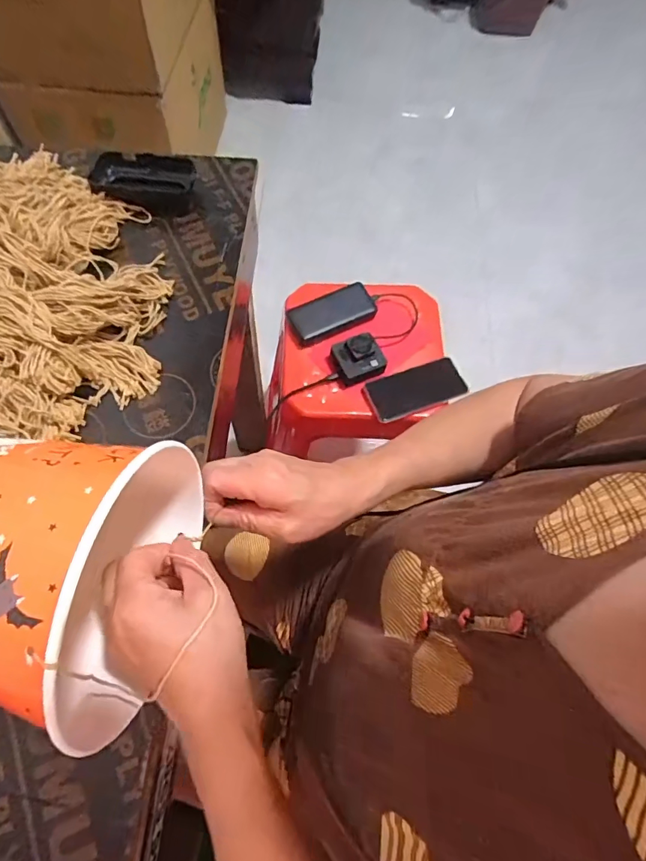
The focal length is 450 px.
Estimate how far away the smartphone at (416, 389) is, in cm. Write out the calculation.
Edges: (370, 405), (461, 376)
Actual span across the line of sight ~ 16.3 cm
Span in the image = sqrt((461 - 370)**2 + (405 - 376)**2) = 96 px
Distance from the camera = focal length * actual span / span in the image = 450 * 16.3 / 96 = 76.4 cm
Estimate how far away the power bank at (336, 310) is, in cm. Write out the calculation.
Edges: (291, 330), (371, 296)
Actual span across the line of sight ~ 15.9 cm
Span in the image = sqrt((371 - 291)**2 + (330 - 296)**2) = 87 px
Distance from the camera = focal length * actual span / span in the image = 450 * 15.9 / 87 = 82.2 cm
